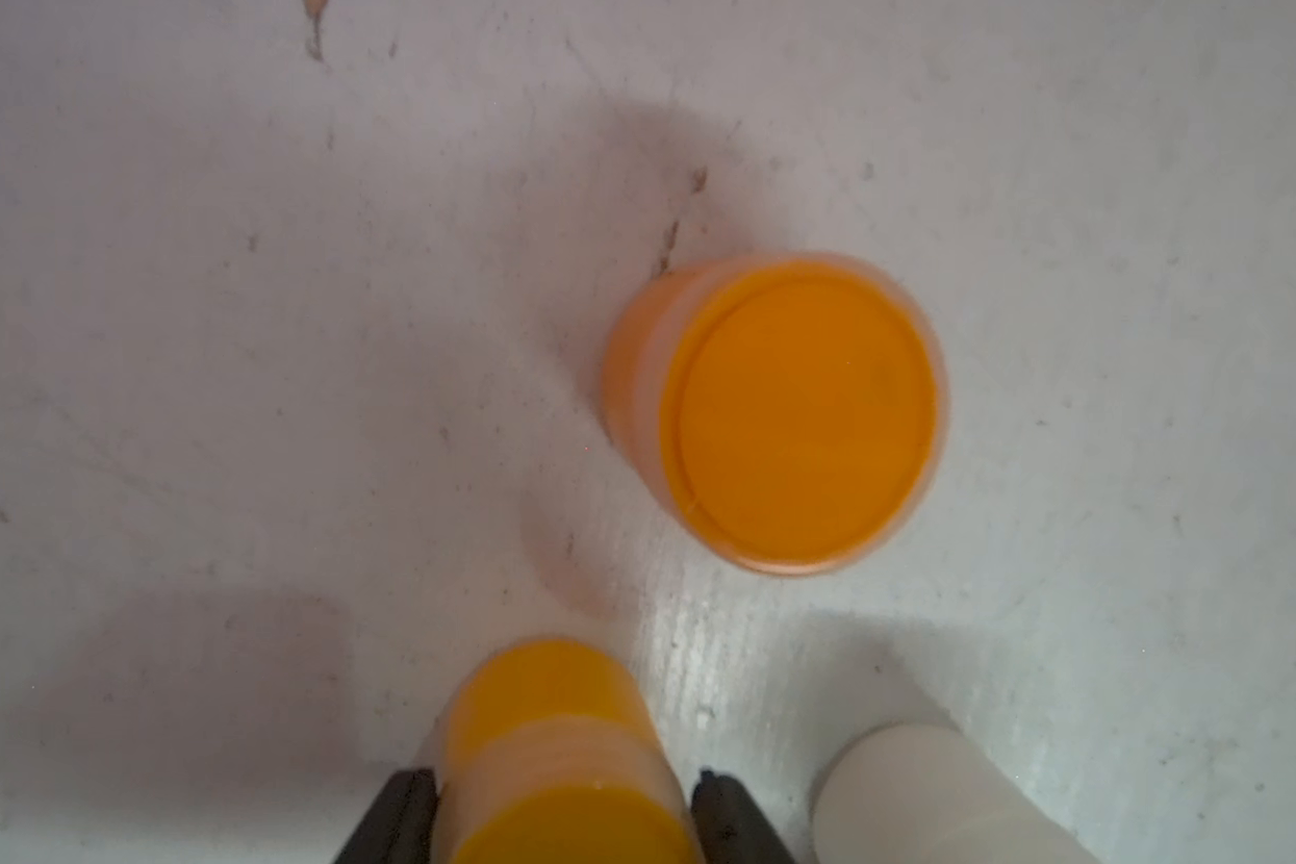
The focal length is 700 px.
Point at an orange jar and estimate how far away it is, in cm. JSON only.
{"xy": [565, 849], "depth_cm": 7.9}
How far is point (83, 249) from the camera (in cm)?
9.4
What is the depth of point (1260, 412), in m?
0.12
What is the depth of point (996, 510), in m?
0.12
